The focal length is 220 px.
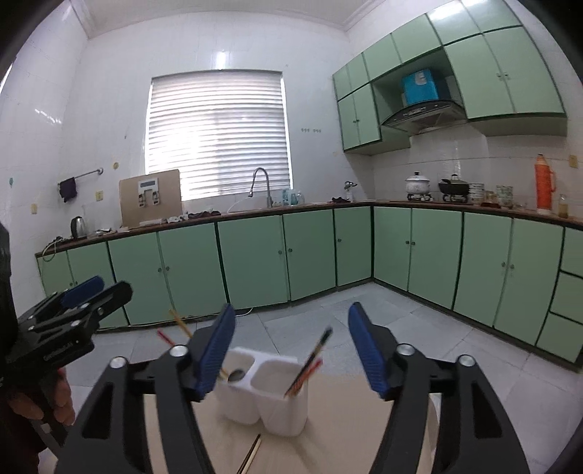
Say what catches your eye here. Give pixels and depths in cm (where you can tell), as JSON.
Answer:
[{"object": "loose chopstick", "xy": [251, 452]}, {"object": "white two-cup utensil holder", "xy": [266, 394], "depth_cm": 23.4}, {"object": "tiled floor", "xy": [419, 328], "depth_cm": 123.8}]

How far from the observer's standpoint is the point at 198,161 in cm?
186.6

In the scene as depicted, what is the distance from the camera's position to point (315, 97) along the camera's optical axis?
7.059ft

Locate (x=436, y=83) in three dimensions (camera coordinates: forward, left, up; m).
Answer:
(1.189, -1.214, 1.376)

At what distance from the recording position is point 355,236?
1961mm

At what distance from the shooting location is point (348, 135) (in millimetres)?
2212

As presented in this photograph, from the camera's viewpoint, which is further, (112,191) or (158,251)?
(112,191)

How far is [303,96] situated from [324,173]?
949 mm

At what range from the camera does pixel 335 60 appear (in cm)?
212.9

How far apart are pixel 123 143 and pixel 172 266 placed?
1.373m

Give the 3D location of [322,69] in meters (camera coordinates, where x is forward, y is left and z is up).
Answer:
(2.101, -0.384, 2.214)

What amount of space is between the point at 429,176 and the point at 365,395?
2.152 metres

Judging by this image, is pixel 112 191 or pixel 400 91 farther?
pixel 400 91

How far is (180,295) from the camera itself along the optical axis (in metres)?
1.493

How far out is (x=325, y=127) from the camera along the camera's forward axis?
2.257 m

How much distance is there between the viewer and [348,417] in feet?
0.932

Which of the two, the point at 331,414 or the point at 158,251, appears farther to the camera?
the point at 158,251

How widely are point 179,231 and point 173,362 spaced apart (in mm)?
1548
